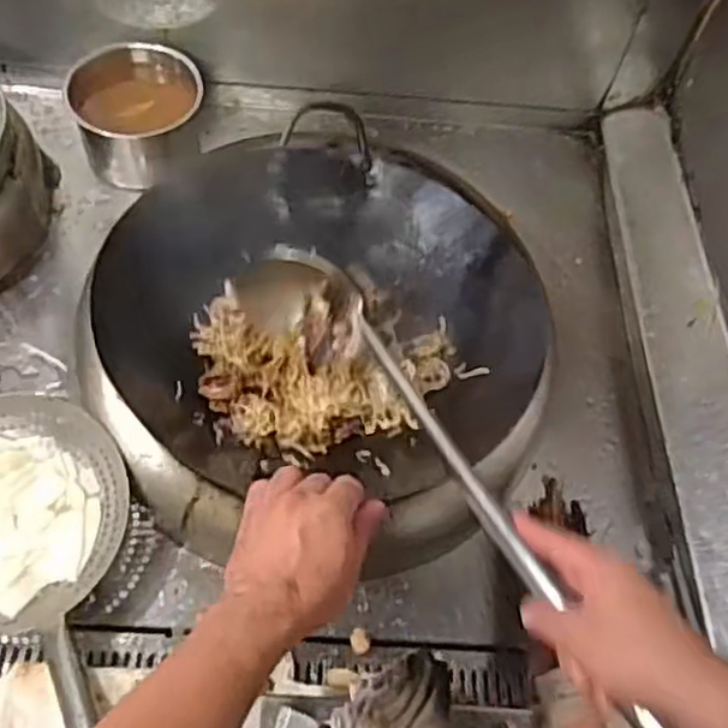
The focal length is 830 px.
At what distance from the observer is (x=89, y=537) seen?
0.86m

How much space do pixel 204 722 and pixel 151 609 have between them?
0.43 meters

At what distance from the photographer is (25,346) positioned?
978 millimetres

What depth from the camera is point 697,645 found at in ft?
1.62

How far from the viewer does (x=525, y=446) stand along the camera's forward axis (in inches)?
37.84

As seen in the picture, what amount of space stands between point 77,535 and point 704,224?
819 mm

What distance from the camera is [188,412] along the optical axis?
78.8cm

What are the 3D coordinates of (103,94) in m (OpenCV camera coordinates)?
(-0.342, -0.354, 1.061)

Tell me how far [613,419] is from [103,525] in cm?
59.5

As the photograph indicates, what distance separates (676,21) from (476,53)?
26.1 centimetres

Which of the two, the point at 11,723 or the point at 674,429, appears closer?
the point at 11,723

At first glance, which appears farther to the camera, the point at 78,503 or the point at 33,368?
the point at 33,368

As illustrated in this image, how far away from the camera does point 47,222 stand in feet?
3.50

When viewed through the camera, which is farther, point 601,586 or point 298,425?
point 298,425

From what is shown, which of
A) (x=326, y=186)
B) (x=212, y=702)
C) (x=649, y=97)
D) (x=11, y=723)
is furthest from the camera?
(x=649, y=97)

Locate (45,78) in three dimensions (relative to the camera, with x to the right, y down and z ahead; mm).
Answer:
(-475, -425, 1201)

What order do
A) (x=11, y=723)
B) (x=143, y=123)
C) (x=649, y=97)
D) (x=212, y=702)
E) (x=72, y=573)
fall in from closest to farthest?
1. (x=212, y=702)
2. (x=11, y=723)
3. (x=72, y=573)
4. (x=143, y=123)
5. (x=649, y=97)

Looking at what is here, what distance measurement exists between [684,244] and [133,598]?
0.77 meters

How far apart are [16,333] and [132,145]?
0.29m

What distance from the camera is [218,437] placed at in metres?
0.78

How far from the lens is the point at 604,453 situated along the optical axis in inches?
38.65

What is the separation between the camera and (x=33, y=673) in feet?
2.52

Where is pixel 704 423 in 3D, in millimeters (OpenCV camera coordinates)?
(378, 65, 942)
